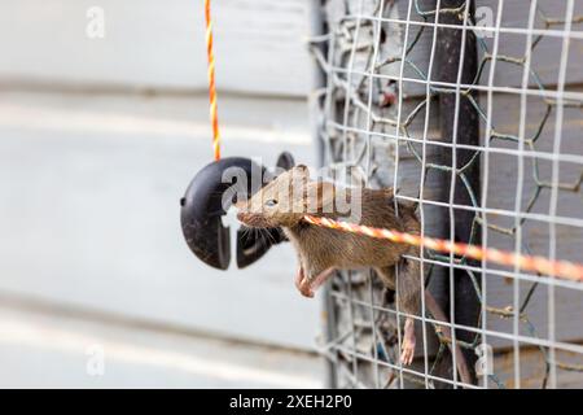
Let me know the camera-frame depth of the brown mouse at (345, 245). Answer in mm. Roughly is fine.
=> The brown mouse at (345, 245) is at a depth of 434 mm.
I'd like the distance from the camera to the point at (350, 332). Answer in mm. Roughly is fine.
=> The camera depth at the point at (350, 332) is 464 mm.
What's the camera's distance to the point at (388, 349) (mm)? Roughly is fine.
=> The range from the camera to the point at (388, 349) is 450 mm.
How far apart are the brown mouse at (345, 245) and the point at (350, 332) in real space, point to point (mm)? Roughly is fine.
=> Between the brown mouse at (345, 245) and the point at (350, 332), the distance is 42 mm.
